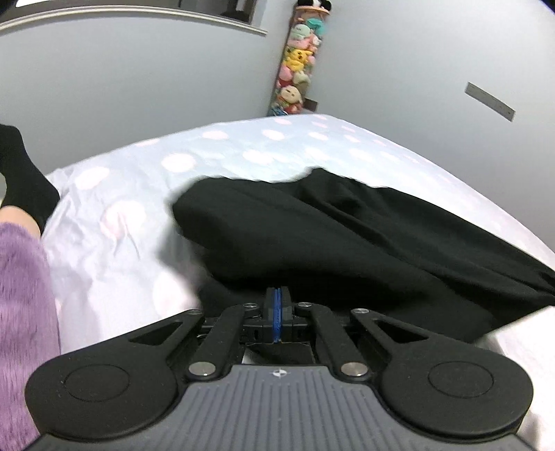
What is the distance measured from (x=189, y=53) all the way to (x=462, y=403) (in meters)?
1.538

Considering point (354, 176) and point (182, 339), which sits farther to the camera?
point (354, 176)

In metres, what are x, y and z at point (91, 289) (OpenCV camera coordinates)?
(-0.192, 0.060, 0.203)

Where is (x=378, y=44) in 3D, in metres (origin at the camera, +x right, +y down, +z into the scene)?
(0.663, -1.242, 1.284)

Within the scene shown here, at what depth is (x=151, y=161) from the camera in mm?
420

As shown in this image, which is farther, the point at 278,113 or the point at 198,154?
the point at 278,113

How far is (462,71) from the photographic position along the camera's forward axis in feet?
3.519

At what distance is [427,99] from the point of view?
4.194 feet

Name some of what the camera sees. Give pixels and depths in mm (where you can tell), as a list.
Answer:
- purple fluffy sleeve (20,305)
- pale bed sheet (114,222): 283 mm
- black garment (347,239)
- black sock (20,173)

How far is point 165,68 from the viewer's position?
1034mm

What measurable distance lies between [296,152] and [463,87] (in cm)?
142.9

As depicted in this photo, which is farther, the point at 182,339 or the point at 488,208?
the point at 488,208

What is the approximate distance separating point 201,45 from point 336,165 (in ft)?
3.812

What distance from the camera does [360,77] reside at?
4.781 feet

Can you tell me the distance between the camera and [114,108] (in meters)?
0.951

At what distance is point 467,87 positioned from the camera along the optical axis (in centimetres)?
110.7

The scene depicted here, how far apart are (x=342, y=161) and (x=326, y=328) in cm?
59.0

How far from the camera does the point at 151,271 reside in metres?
0.245
